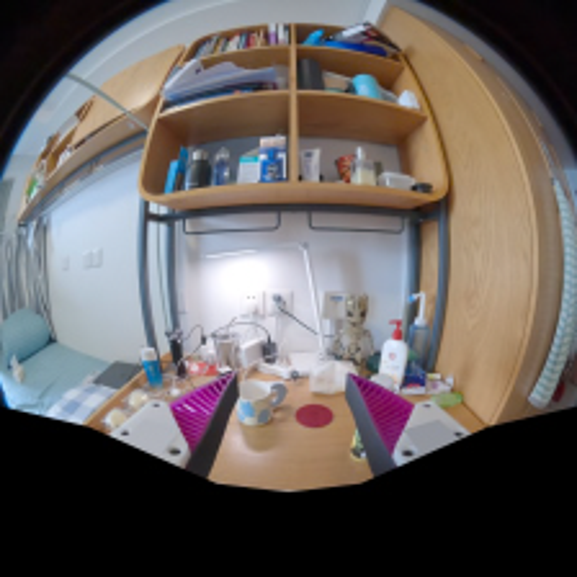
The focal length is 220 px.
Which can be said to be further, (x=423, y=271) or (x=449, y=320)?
(x=423, y=271)

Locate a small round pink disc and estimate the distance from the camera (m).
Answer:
(312, 413), 0.478 m

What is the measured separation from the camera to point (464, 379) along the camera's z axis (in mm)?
418

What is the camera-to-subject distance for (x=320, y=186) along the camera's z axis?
45.9 cm

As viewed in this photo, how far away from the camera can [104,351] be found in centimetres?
88.0

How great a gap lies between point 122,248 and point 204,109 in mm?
712

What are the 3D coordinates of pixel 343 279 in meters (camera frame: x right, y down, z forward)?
(0.186, -0.027, 0.764)

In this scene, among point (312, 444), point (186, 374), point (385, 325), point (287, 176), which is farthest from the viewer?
point (385, 325)

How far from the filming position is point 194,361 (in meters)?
0.717

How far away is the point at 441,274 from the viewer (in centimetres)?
53.4

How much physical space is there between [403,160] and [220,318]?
88.6cm

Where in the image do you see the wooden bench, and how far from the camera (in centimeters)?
(284,454), 34.4 centimeters

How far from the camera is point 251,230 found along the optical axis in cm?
73.0

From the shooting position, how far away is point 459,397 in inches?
15.84

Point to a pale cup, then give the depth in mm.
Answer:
(261,403), 421 mm

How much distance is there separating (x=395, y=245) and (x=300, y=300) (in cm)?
40.0

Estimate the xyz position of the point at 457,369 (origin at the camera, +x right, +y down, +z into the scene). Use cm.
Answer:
(46.8, 23.1, 46.3)

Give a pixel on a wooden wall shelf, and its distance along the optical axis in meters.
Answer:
[294, 191], 0.498 meters

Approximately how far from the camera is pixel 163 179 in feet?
1.727

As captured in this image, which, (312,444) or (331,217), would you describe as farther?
(331,217)

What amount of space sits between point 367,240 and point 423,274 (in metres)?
0.235
